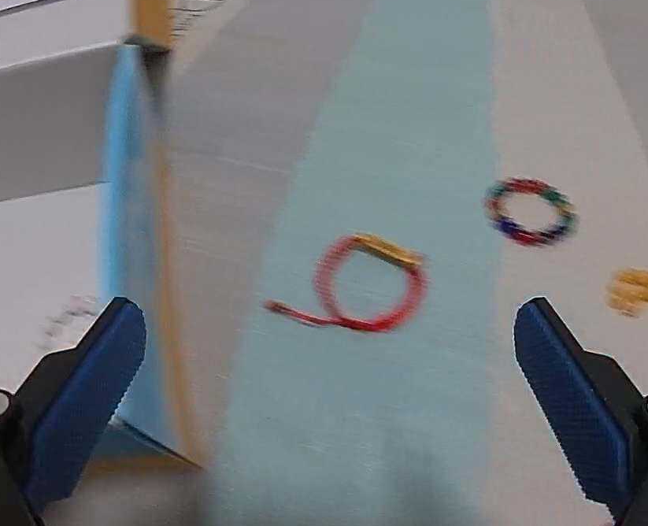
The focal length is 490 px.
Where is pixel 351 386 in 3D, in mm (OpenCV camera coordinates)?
(15, 71, 271)

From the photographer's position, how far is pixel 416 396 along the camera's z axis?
0.267m

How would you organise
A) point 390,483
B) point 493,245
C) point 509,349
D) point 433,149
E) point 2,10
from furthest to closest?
point 2,10 > point 433,149 > point 493,245 > point 509,349 > point 390,483

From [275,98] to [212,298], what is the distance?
20.0 cm

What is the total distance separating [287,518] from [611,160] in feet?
1.209

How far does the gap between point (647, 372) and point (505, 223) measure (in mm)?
148

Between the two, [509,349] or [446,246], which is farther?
[446,246]

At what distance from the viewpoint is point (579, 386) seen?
0.270 feet

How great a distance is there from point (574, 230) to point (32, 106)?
15.60 inches

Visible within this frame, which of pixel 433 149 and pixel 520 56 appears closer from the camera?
pixel 433 149

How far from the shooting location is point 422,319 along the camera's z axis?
0.290 meters

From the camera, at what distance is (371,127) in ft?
1.261

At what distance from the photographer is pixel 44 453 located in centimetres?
6.8

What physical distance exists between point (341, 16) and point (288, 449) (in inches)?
17.60

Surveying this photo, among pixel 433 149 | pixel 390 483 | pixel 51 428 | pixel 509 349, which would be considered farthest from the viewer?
pixel 433 149

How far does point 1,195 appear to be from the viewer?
13.23 inches

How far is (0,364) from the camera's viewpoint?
0.270 m

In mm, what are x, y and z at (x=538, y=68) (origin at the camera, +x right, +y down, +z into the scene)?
(225, -195, 440)

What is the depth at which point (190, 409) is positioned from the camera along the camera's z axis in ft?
0.871

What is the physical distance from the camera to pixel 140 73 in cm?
28.4

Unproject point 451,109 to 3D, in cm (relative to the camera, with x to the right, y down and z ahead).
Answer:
(11.2, -13.1, 39.7)

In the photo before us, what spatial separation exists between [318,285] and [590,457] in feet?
0.776

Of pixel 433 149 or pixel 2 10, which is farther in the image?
pixel 2 10
